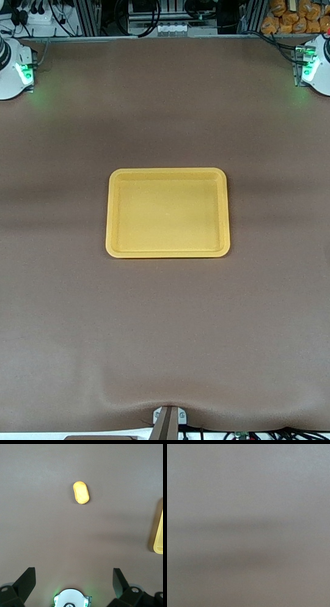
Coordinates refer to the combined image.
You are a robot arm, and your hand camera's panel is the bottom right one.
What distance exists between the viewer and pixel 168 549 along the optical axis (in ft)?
2.13

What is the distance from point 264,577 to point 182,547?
0.23m

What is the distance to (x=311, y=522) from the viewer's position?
581 millimetres

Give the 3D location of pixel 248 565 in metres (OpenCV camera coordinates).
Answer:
(0.000, 0.106, 0.625)

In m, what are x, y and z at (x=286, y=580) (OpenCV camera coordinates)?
(0.104, 0.151, 0.617)

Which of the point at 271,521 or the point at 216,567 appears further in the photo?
the point at 216,567

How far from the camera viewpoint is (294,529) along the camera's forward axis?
591 mm

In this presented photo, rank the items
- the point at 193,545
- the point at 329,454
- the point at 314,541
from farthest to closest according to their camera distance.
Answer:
the point at 193,545 > the point at 314,541 > the point at 329,454

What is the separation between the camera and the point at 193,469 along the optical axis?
60.4 centimetres

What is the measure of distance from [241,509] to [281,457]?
0.16 metres

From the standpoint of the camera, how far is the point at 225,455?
0.59 metres

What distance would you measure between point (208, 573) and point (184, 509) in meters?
0.18

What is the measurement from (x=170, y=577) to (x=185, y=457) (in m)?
0.32

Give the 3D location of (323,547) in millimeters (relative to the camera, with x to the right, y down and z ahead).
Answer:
(197, 58, 587)

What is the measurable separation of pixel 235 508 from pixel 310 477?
0.672ft

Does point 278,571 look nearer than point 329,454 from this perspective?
No

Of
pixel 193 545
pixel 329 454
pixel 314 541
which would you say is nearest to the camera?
pixel 329 454

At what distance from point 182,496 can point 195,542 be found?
0.12 metres

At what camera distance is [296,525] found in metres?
0.59

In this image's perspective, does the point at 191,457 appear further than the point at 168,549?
No

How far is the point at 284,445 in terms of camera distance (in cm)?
56.0

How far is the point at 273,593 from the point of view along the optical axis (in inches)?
24.74

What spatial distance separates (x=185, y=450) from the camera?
599 mm
